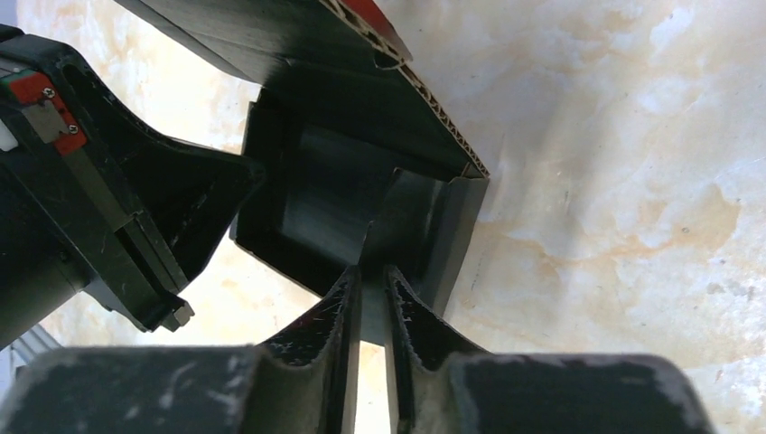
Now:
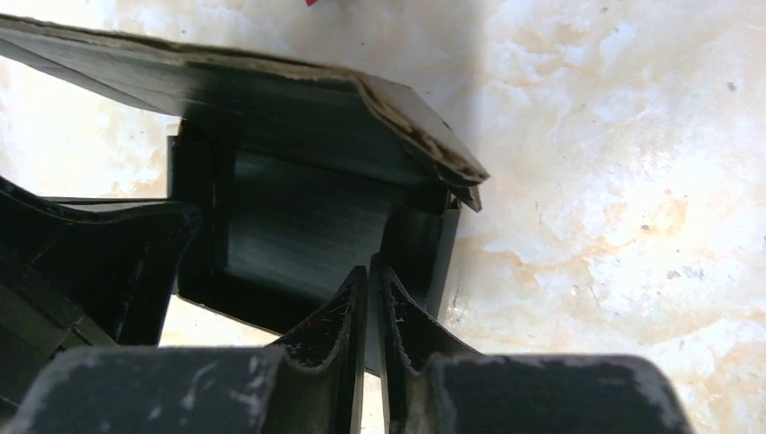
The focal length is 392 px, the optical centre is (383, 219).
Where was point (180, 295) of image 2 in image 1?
[236, 241]
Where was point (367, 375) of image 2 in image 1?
[381, 349]
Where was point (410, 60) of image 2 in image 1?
[460, 45]
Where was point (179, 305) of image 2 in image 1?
[238, 256]
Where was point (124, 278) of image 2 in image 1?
[187, 203]
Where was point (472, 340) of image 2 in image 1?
[487, 330]
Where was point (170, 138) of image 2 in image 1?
[250, 103]
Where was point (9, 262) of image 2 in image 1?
[93, 138]
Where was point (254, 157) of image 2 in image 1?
[316, 129]
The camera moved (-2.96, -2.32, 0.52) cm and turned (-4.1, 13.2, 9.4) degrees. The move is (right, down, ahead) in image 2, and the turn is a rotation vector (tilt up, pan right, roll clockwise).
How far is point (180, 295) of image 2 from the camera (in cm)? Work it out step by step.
Same point in image 1: (236, 241)
Lens distortion: small
Corrected for the turn = (236, 241) rotated by (4.1, -13.2, -9.4) degrees = (126, 248)
Parallax in x = 126 - 180 = -54 px
Pixels from centre = 126 - 383 = -257 px
Depth = (focal length × move right - pixels from centre × move ahead) / parallax = (392 × (-2.96) - (-257) × 0.52) / (-54) = (-1160.32 - (-133.64)) / (-54) = -1026.68 / (-54) = 19.0 cm
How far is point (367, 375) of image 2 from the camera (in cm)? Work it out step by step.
Same point in image 1: (381, 349)
Lens distortion: small
Corrected for the turn = (381, 349) rotated by (4.1, -13.2, -9.4) degrees = (310, 327)
Parallax in x = 310 - 367 = -57 px
Pixels from centre = 310 - 383 = -73 px
Depth = (focal length × move right - pixels from centre × move ahead) / parallax = (392 × (-2.96) - (-73) × 0.52) / (-57) = (-1160.32 - (-37.96)) / (-57) = -1122.36 / (-57) = 19.7 cm
